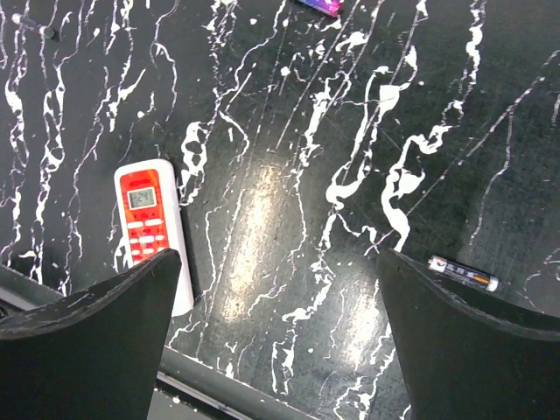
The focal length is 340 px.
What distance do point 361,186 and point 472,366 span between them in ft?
0.602

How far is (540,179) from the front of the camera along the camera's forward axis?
0.217 meters

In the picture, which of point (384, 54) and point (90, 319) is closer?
point (90, 319)

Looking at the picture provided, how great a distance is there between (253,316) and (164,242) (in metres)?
0.096

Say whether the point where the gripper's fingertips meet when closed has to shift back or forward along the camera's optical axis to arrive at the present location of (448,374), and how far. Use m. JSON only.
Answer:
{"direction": "back", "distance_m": 0.062}

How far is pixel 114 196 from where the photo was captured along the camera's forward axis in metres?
0.318

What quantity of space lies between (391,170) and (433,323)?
0.541 feet

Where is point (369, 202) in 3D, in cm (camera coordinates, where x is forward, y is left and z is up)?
(25.0, -6.3, 0.8)

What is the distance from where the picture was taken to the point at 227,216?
285 mm

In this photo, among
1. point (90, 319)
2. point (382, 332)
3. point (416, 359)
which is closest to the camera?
point (90, 319)

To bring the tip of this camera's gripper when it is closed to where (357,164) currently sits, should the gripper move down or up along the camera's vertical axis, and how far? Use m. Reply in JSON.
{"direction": "up", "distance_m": 0.055}

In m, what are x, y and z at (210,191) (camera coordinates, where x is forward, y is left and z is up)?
(0.288, 0.061, 0.019)

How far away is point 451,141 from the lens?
231 mm

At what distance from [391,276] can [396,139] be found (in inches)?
5.50

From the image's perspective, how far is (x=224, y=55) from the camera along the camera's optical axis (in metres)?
0.275

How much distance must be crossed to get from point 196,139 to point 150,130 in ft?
0.156

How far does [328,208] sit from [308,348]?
0.113 meters

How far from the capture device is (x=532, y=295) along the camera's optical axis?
0.222 m

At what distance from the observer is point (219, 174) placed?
0.284m

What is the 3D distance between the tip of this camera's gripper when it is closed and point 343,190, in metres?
0.121

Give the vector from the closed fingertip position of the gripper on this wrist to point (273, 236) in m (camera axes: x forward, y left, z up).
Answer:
(0.125, 0.006, 0.001)

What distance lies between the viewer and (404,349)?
11.7 cm

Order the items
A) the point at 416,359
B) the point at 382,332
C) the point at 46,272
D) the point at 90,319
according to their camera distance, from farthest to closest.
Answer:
the point at 46,272 > the point at 382,332 > the point at 416,359 > the point at 90,319

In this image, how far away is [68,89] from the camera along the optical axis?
326 mm

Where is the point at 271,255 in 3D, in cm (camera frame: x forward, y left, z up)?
(27.5, 0.9, -3.4)

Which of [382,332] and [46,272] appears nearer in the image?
[382,332]

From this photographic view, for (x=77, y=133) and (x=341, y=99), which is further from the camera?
(x=77, y=133)
